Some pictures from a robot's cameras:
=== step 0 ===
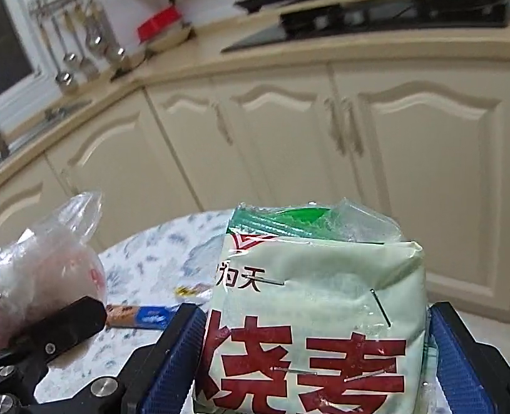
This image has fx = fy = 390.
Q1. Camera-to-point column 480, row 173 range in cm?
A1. Roughly 62.6 cm

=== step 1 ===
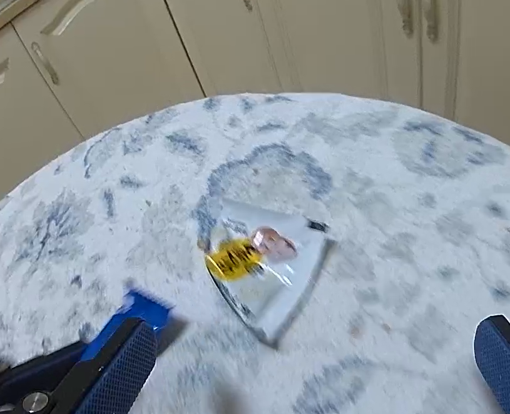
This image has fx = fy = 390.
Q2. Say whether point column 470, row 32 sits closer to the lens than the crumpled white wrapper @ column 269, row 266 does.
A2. No

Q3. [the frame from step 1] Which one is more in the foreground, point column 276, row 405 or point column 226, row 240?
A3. Point column 276, row 405

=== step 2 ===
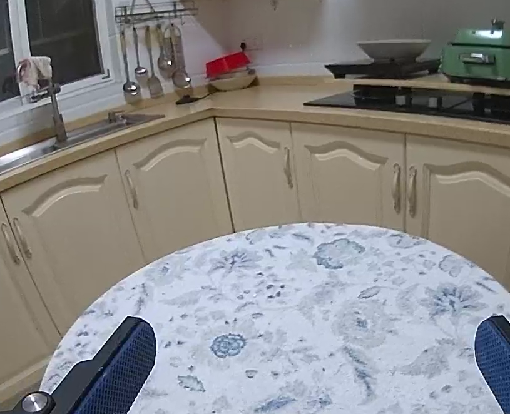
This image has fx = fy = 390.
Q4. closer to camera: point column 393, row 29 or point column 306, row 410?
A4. Point column 306, row 410

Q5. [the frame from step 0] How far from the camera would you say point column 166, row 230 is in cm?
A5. Roughly 49.4 cm

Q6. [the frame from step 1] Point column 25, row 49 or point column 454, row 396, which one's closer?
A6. Point column 454, row 396

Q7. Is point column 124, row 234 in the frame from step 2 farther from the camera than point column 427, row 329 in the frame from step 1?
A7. Yes

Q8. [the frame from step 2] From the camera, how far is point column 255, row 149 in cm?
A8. Roughly 129.6 cm

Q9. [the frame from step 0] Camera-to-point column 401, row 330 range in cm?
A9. Roughly 9.4 cm

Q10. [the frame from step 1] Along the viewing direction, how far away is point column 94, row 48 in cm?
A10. Roughly 92.5 cm

